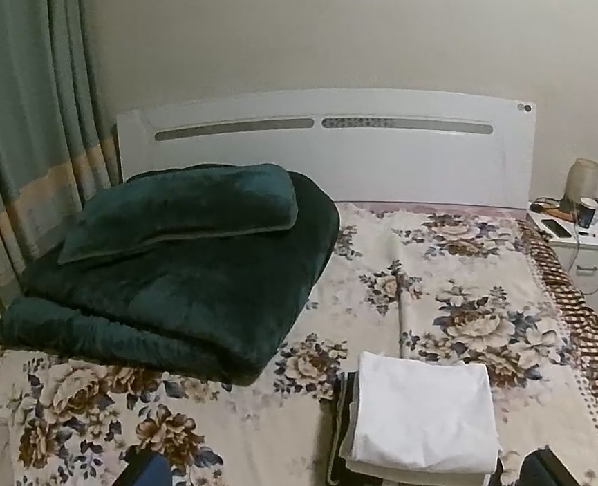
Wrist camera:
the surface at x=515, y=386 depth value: 0.85 metres
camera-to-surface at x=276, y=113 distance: 1.81 metres
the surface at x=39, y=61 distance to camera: 1.41 metres
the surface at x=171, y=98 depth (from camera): 1.87 metres
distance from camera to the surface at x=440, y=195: 1.81 metres
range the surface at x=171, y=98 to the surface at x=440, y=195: 1.31 metres
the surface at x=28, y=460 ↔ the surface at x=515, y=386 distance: 1.17 metres
